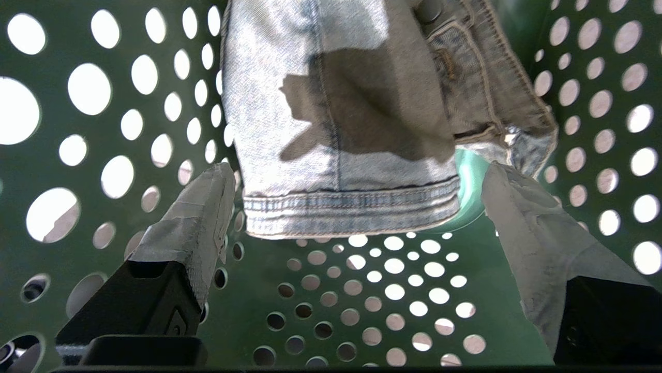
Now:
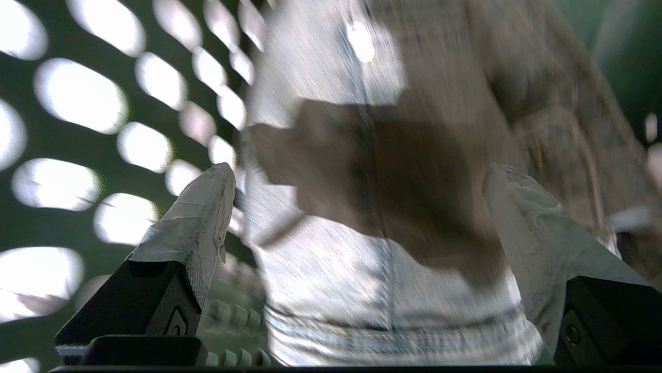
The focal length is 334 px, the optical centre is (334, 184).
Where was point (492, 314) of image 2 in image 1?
[413, 180]
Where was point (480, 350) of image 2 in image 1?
[405, 206]
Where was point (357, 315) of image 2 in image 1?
[313, 184]
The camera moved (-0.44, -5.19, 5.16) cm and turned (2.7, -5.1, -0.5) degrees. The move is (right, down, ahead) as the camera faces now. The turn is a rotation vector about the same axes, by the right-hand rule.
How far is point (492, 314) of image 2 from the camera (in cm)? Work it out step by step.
Match in image 1: (413, 180)
Lens distortion: small
Without the rotation = (413, 180) rotated by (-2.7, 5.1, 0.5) degrees = (445, 197)
Disparity in y = 197 - 314 = -117 px
Pixels from centre = 197 - 184 = 13 px
Depth = (focal length * move down - pixels from centre * move ahead) / disparity = (334 * (-5.19) - 13 * 5.16) / (-117) = (-1733.46 - 67.08) / (-117) = -1800.54 / (-117) = 15.4 cm
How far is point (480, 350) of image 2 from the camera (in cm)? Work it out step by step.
Match in image 1: (405, 206)
Lens distortion: small
Without the rotation = (405, 206) rotated by (-2.7, 5.1, 0.5) degrees = (437, 223)
Disparity in y = 223 - 350 = -127 px
Pixels from centre = 223 - 184 = 39 px
Depth = (focal length * move down - pixels from centre * move ahead) / disparity = (334 * (-5.19) - 39 * 5.16) / (-127) = (-1733.46 - 201.24) / (-127) = -1934.7 / (-127) = 15.2 cm
